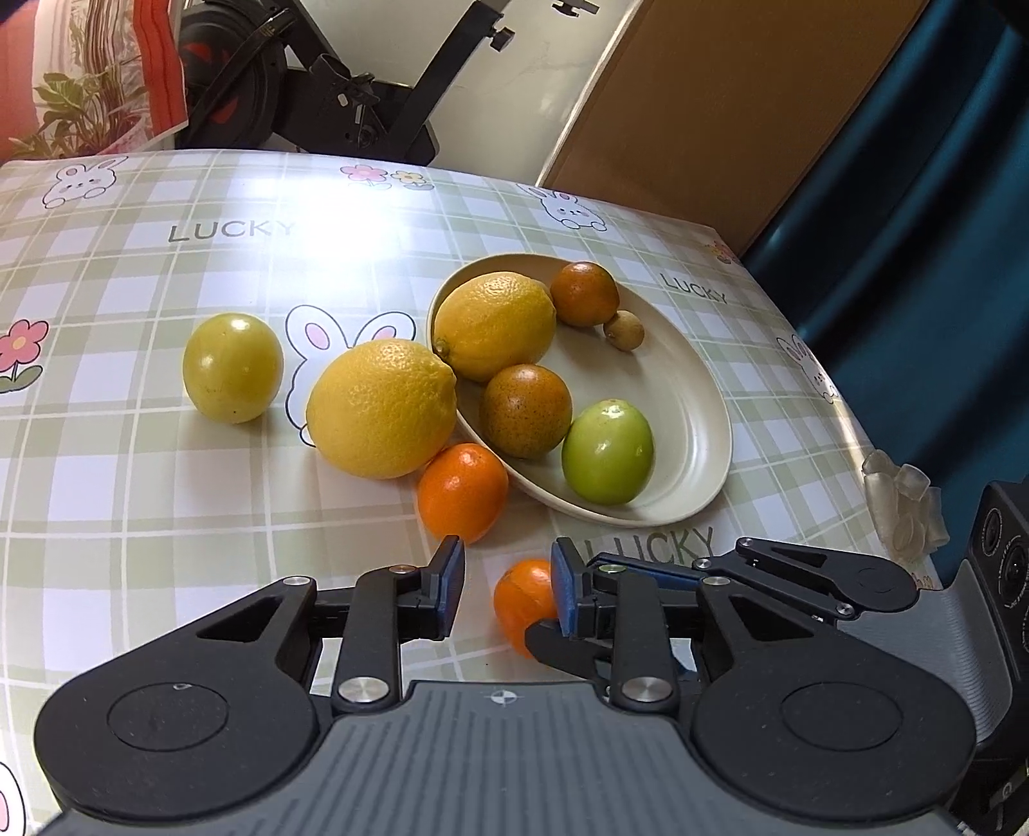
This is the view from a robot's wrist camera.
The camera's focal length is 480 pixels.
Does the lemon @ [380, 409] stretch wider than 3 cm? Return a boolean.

true

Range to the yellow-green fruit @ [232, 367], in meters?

about 0.167 m

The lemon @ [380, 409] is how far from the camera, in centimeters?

about 16.7 cm

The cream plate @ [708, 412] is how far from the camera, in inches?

about 11.5 in

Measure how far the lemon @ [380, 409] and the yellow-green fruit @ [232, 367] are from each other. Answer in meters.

about 0.065 m

